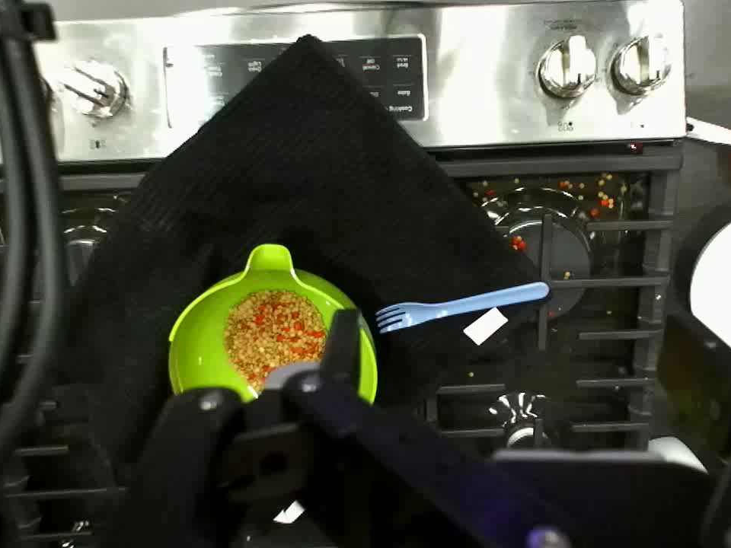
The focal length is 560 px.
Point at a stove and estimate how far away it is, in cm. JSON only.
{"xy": [483, 91], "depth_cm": 54.1}
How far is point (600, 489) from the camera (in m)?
0.09
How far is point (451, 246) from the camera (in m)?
0.54
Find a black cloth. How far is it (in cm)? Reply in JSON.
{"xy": [313, 191], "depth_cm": 51.9}
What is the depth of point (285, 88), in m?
0.51
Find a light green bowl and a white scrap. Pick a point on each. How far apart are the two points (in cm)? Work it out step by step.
Light green bowl: at (202, 346), depth ≈ 52.1 cm
White scrap: at (485, 326), depth ≈ 56.2 cm
Difference across the image ≈ 26.9 cm
Depth difference = 56.2 - 52.1 = 4.1 cm
Total distance = √(difference across the image² + depth difference²) = √(26.9² + 4.1²) = 27.2 cm
